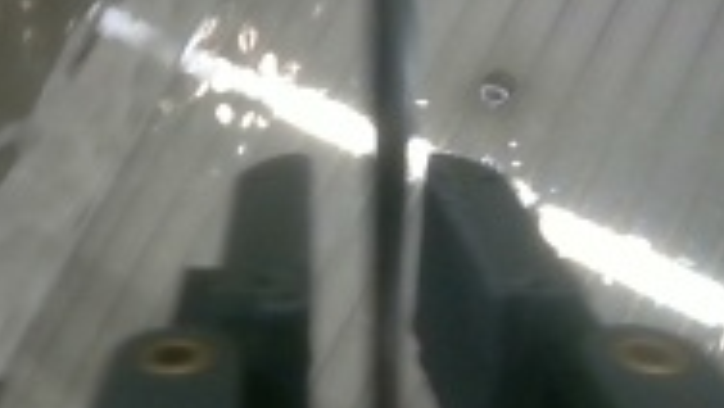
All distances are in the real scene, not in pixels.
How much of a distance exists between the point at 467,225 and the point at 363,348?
0.104 m

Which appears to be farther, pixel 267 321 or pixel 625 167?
pixel 625 167

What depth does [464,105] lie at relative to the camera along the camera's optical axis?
19.6cm

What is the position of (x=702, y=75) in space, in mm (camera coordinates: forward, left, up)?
(190, -75, 29)

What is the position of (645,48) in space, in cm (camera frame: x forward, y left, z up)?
(19.3, -6.3, 3.5)

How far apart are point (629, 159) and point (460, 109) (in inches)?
1.51

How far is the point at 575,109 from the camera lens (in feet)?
0.630

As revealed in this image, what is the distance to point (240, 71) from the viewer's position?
8.13 inches

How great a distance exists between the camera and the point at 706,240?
0.182 m

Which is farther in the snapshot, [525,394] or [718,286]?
[718,286]

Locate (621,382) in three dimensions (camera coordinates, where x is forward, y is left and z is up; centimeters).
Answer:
(6.8, -2.0, -1.4)

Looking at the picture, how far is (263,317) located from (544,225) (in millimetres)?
121

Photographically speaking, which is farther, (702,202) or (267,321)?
(702,202)

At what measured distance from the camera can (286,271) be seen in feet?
0.268

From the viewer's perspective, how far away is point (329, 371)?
186 mm

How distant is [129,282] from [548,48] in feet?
0.371

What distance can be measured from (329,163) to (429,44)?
0.122ft

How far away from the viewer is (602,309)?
0.181 metres

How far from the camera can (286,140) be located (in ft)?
0.658

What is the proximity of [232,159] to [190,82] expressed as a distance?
0.024 metres

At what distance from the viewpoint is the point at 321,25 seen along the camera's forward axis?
206 mm
